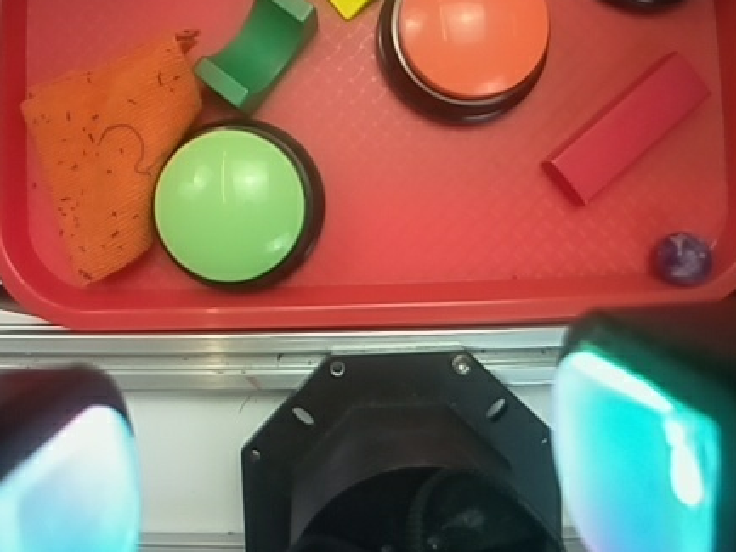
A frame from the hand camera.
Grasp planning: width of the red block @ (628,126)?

Around 3.1 cm

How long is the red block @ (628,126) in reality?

Around 9.5 cm

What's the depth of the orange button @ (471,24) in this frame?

Around 26.1 cm

